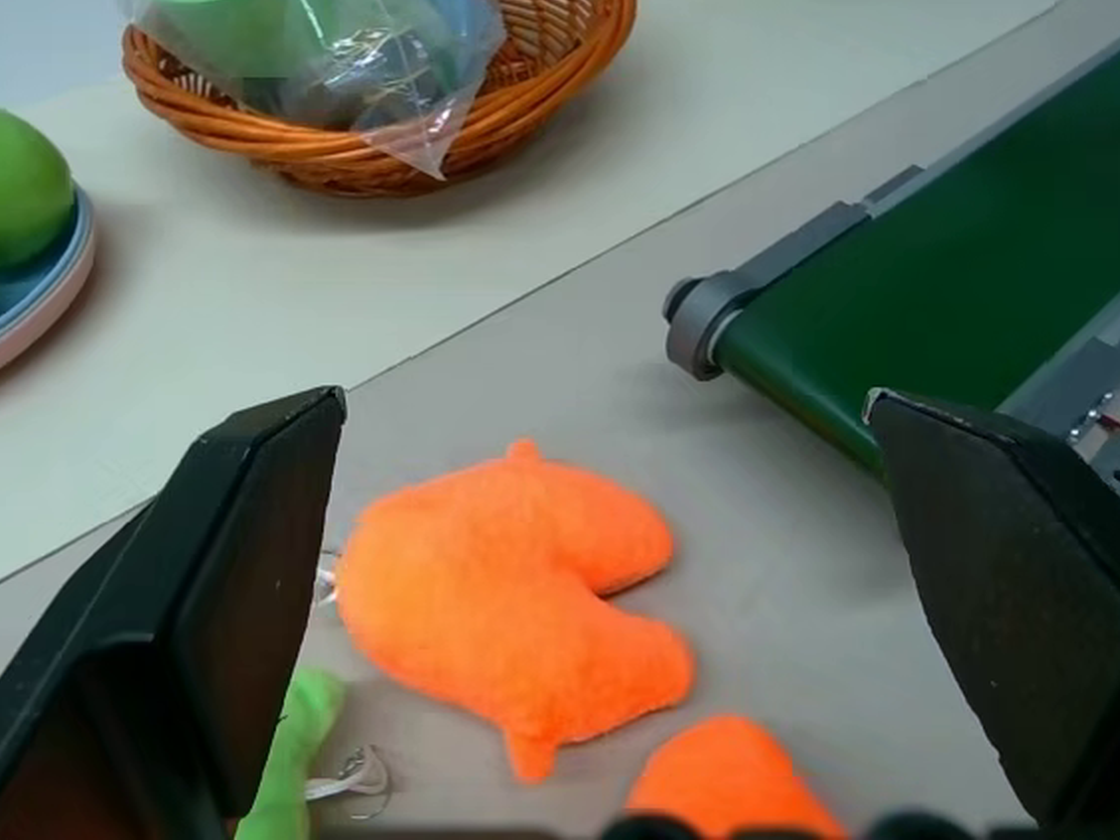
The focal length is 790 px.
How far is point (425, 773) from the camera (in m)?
0.226
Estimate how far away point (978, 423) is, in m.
0.082
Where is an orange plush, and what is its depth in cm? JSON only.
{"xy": [473, 576], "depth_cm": 22.7}
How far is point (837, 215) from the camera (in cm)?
29.7
